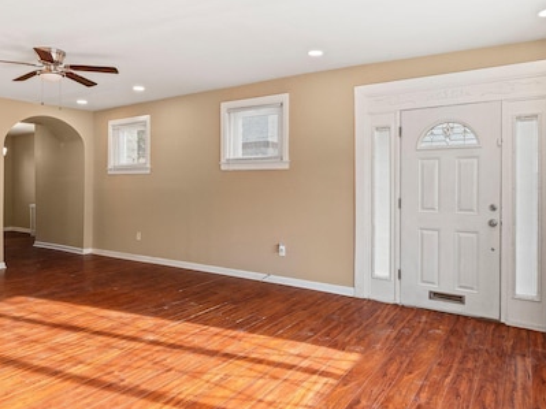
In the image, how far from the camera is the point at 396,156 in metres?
4.29

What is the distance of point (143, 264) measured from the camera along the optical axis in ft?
21.3

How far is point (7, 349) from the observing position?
315 centimetres

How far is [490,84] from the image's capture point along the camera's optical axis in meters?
3.76

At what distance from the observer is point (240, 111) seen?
5503 millimetres

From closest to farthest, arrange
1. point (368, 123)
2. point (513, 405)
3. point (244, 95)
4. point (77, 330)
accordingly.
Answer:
1. point (513, 405)
2. point (77, 330)
3. point (368, 123)
4. point (244, 95)

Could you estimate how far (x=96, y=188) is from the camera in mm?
7362

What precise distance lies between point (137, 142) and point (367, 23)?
4.85 metres

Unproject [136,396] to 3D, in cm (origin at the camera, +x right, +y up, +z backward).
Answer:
(-85, -118, -248)

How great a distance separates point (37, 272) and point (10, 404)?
4036mm

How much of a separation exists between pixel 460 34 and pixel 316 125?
1827 mm

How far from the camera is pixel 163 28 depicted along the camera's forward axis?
11.2 feet

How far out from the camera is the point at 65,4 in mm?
2931

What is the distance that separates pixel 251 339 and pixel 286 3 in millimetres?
2721

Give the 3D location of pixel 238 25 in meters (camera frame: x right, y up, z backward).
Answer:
(-0.30, 1.56, -3.35)

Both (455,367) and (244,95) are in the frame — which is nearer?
(455,367)

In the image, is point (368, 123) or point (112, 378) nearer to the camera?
point (112, 378)

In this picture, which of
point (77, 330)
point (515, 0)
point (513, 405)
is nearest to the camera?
point (513, 405)

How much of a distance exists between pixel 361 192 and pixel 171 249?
334cm

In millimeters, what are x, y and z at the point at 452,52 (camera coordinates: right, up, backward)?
(1830, 1556, -3954)

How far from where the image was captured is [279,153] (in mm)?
5137

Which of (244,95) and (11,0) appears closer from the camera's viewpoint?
(11,0)

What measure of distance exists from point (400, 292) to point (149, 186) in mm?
4293
